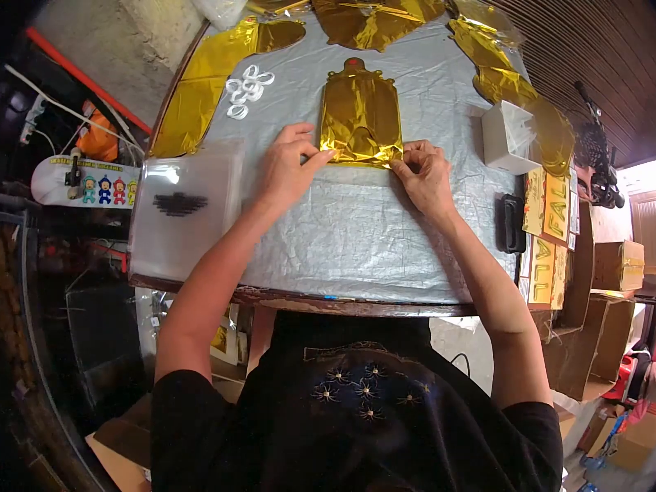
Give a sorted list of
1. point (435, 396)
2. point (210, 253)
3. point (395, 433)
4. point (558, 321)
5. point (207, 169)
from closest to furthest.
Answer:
point (395, 433) < point (435, 396) < point (210, 253) < point (207, 169) < point (558, 321)

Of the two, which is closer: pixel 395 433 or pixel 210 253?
pixel 395 433

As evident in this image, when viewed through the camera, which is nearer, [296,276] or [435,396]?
[435,396]

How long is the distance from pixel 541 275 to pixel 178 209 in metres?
0.69

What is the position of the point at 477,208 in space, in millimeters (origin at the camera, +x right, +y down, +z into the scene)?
(264, -68, 391)

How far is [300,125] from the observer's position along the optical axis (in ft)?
1.22

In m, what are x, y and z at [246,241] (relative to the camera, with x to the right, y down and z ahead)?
(-0.106, -0.006, 0.318)

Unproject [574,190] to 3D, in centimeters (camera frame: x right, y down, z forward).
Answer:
(53.7, -12.4, 34.3)

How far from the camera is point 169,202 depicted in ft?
1.22

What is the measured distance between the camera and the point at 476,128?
1.304 ft

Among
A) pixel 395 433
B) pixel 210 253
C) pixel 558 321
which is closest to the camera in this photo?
pixel 395 433

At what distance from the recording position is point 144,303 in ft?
2.77

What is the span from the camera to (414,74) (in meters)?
0.41

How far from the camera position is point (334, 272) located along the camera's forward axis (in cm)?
38.5

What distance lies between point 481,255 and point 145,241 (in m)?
0.54

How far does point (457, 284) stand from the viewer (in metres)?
0.38

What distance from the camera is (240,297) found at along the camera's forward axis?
1.215 feet

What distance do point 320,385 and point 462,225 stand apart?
27.6 centimetres

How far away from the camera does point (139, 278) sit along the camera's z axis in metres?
0.36

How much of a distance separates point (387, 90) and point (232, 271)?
1.293ft

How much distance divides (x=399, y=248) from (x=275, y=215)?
7.79 inches

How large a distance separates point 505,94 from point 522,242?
34.8 centimetres
